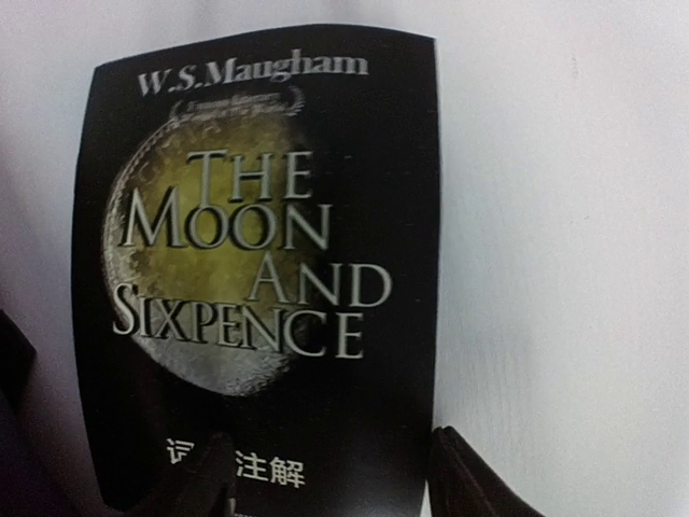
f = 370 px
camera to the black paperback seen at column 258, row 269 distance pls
Roughly 89 mm.

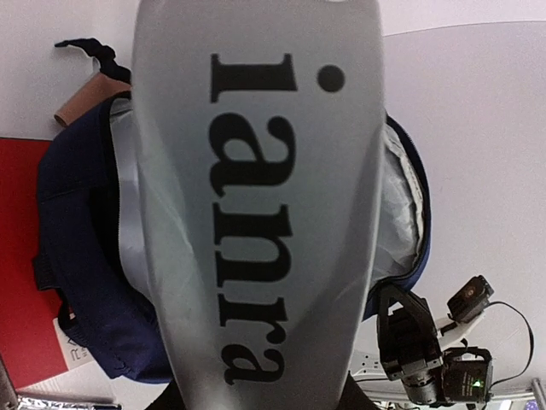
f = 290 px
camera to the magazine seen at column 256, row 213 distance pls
Roughly 51 mm.

